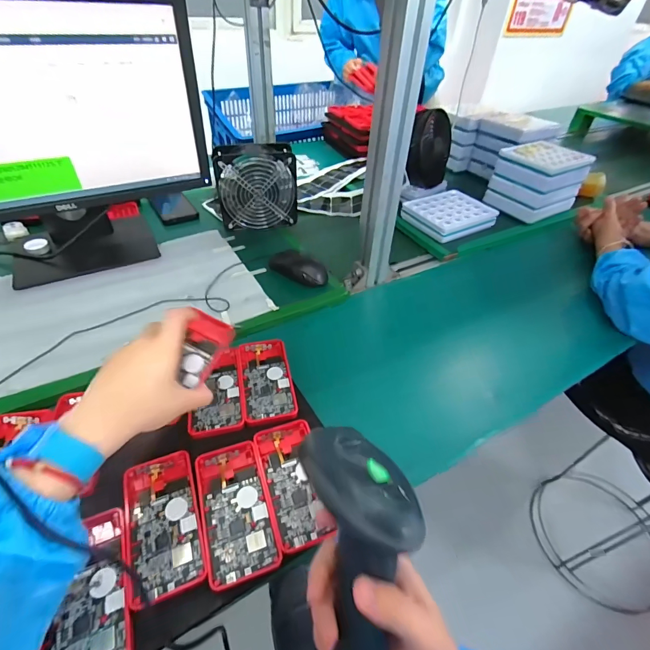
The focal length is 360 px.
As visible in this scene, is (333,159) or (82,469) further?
(333,159)

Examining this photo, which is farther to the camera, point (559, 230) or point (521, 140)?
point (521, 140)

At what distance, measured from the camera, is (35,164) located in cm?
53.1

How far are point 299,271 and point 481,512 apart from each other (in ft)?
3.573

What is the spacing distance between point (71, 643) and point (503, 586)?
4.182 feet

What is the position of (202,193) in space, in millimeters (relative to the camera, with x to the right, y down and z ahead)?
(-283, -302, 830)

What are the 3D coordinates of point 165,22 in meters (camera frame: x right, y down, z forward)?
(-0.219, -0.417, 0.497)

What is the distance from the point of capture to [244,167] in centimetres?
67.6

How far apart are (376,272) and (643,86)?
7.816 ft

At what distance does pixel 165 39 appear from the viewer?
50.9 cm

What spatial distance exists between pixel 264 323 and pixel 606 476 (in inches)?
51.29

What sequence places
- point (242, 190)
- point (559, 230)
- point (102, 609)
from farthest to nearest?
1. point (559, 230)
2. point (242, 190)
3. point (102, 609)

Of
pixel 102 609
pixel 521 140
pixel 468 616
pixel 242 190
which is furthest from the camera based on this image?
pixel 468 616

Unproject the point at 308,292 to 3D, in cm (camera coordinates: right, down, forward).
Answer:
(-2.7, -5.3, 59.5)

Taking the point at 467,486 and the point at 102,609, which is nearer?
the point at 102,609

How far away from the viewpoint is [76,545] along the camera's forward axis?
0.241 meters

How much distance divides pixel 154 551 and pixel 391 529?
221 millimetres

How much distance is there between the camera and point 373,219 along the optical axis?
55.3 centimetres

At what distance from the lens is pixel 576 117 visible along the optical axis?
1449 millimetres

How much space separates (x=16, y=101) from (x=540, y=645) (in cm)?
169.2

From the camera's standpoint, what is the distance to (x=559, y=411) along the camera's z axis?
122.6 cm

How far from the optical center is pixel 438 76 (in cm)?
156.3

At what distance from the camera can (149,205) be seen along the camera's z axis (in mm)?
813
